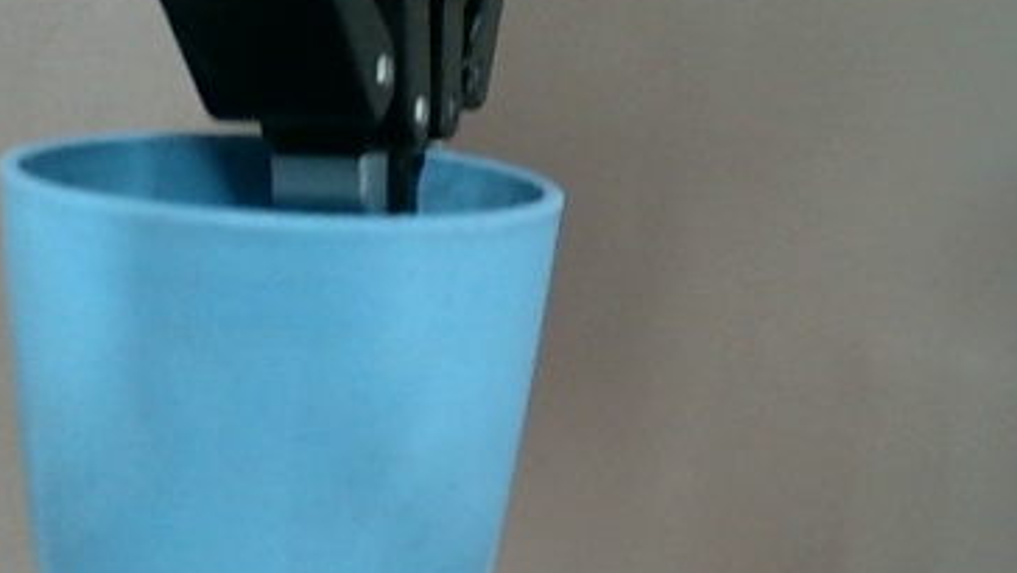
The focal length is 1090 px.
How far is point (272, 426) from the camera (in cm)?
16.6
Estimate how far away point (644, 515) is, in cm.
52.7
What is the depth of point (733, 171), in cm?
53.9
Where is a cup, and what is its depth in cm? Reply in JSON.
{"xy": [275, 398], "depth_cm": 16.5}
